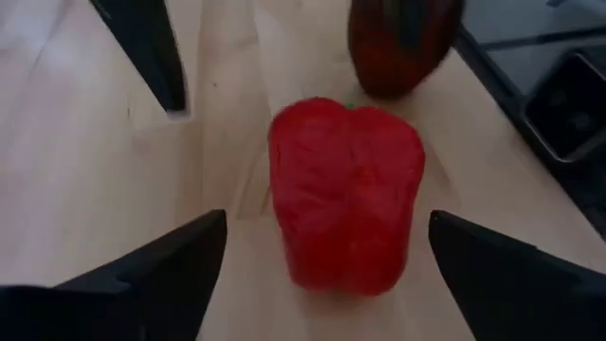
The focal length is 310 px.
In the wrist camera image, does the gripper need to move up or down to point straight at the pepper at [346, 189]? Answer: Up.
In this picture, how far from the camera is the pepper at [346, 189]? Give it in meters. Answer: 0.107 metres.
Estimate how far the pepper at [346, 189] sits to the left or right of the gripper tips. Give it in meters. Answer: Right 0.004 metres.
